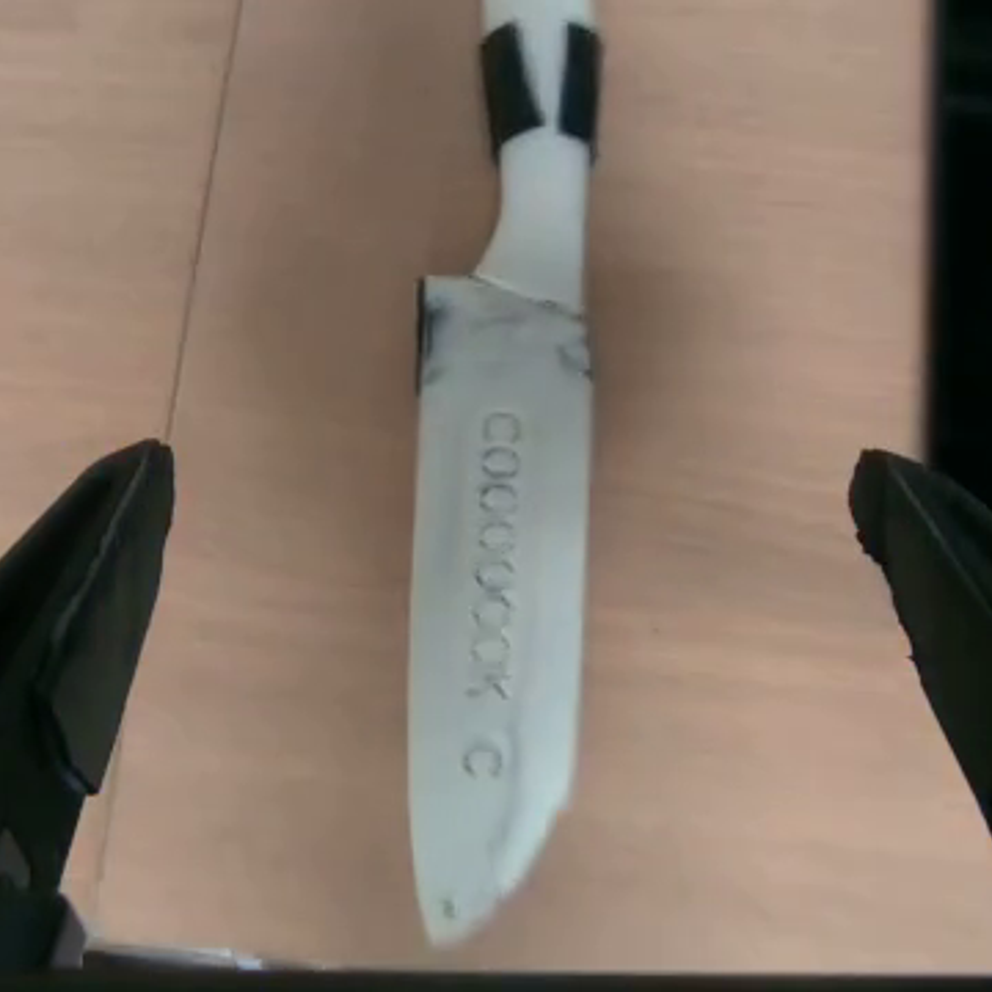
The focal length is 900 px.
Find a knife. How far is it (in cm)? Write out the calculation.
Pixel: (500, 577)
Edges: (416, 471), (587, 475)
Apparent size = √((587 - 416)² + (475 - 471)²) = 171 px
Physical size ≈ 3.8 cm
Depth = focal length · physical size / apparent size = 900 · 3.8 / 171 = 20.0 cm
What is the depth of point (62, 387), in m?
0.21
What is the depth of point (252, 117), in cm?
21.9
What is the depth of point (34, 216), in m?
0.21
